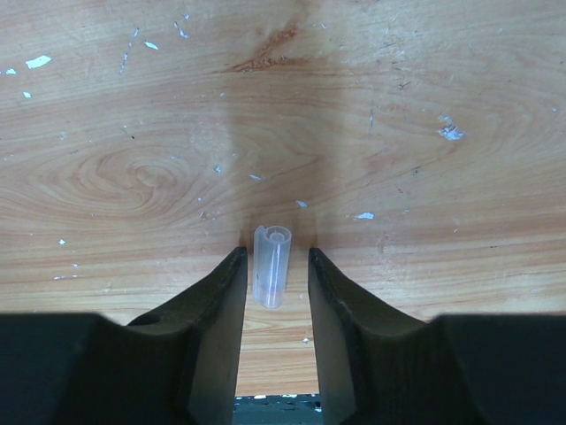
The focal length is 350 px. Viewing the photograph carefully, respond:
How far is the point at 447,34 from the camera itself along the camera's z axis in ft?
0.33

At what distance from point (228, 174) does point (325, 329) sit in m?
0.07

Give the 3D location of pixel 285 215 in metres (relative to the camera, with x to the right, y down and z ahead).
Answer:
(0.002, 0.002, 0.139)

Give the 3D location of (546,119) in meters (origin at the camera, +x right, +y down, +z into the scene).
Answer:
(0.087, -0.030, 0.112)

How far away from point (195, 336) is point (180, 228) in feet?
0.30

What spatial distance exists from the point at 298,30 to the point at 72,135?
0.286ft

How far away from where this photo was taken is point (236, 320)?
0.11 meters

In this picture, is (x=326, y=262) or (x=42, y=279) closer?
(x=326, y=262)

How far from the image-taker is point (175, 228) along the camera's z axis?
14.6 centimetres

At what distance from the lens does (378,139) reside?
11.9 cm

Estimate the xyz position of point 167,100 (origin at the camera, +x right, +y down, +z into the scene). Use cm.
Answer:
(-3.8, -3.7, 11.4)

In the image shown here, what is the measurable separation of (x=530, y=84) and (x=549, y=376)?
0.351 feet

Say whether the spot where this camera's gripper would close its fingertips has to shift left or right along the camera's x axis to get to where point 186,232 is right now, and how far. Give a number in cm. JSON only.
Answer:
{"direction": "left", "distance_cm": 3.4}

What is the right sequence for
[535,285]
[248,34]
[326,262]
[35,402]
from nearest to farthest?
[35,402]
[248,34]
[326,262]
[535,285]

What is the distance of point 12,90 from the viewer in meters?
0.11

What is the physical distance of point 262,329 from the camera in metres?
0.18

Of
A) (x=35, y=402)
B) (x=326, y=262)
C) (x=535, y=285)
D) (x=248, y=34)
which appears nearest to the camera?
(x=35, y=402)

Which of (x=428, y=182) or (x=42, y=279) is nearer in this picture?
(x=428, y=182)

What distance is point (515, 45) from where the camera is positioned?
100 mm

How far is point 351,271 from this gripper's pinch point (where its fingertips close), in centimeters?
4.0

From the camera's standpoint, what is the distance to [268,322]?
0.18 meters

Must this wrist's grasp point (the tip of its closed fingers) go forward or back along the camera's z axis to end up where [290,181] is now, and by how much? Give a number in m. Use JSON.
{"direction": "back", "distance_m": 0.019}

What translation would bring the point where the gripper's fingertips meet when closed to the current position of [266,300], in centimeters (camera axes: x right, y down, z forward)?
(0.0, 2.3, 1.4)

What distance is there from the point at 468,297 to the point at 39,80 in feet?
0.64

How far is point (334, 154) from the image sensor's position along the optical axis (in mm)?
123

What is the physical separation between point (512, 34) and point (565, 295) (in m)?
0.13

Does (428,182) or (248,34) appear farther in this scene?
(428,182)
